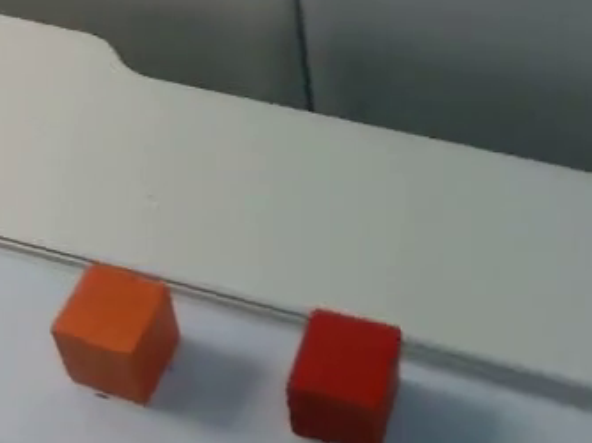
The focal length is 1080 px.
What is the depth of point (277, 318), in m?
0.624
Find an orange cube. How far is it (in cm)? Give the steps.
Pixel: (117, 326)
Endpoints: (94, 387), (139, 275)
Size in the image = √((139 - 94)² + (387 - 275)²) = 121 px
True size ≈ 6.8 cm
Distance from the camera = focal length × true size / size in the image = 1080 × 6.8 / 121 = 60.7 cm
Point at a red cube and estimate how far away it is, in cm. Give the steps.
Pixel: (346, 369)
Endpoints: (328, 441), (359, 317)
Size in the image = √((359 - 328)² + (441 - 317)²) = 128 px
True size ≈ 6.7 cm
Distance from the camera = focal length × true size / size in the image = 1080 × 6.7 / 128 = 56.5 cm
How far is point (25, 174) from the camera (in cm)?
71.7
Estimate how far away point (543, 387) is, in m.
0.582
